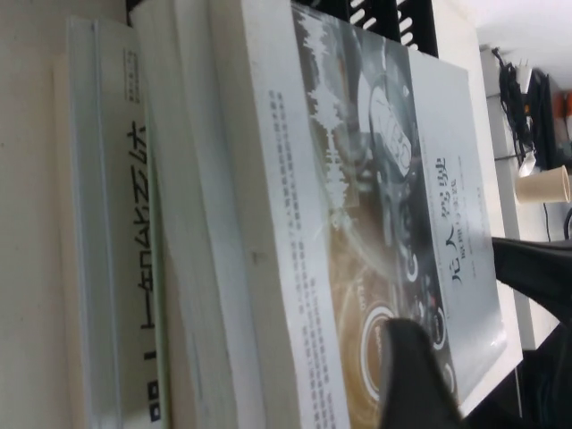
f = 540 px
**Question:** What depth does the camera see the spine title @ x=146, y=284 at?
A. 9.5in
B. 2.8in
C. 5.2in
**Answer:** A

**Question:** Who's closer to the camera, point x=189, y=302 or the paper cup @ x=542, y=187?
A. the paper cup @ x=542, y=187
B. point x=189, y=302
**Answer:** B

**Question:** Depth of point x=206, y=359 from the viewer?
A. 13.2in
B. 6.9in
**Answer:** B

**Question:** Is point x=194, y=235 nearer to the point the photo was taken from than point x=55, y=253?
A. No
B. Yes
**Answer:** B

**Question:** How far off is point x=248, y=53 from whoever took this picture?
A. 5.0in
B. 9.7in
C. 7.0in
**Answer:** C

**Question:** depth of point x=184, y=187
A. 1.5in
B. 3.2in
C. 6.9in
D. 15.1in
**Answer:** C

**Question:** How far does the camera sit from point x=155, y=304?
A. 18.6in
B. 9.6in
**Answer:** B

